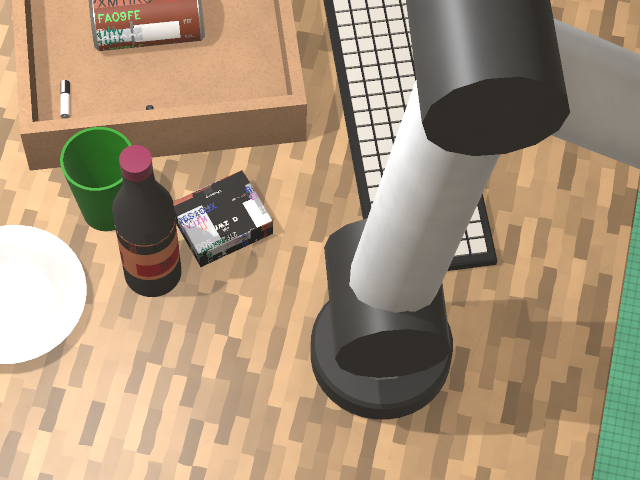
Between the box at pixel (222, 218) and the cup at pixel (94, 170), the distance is 14 centimeters.
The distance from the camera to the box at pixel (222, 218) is 184 centimeters.
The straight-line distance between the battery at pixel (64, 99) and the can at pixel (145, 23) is 12 centimeters.
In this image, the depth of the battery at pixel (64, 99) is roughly 193 centimeters.
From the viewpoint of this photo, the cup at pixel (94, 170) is 186 centimeters away.
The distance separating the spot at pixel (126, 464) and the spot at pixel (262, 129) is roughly 39 centimeters.
